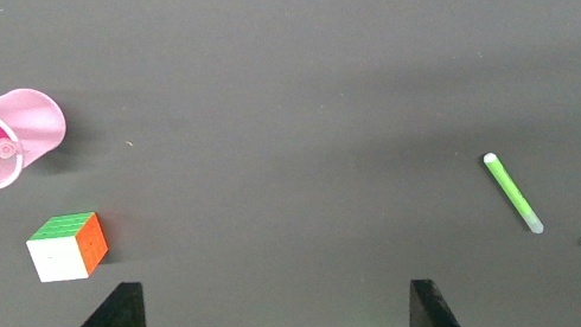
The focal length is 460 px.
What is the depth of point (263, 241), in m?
0.609
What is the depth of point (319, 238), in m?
0.608
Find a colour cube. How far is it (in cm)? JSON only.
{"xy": [68, 244], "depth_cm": 54.5}
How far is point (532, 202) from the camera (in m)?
0.584
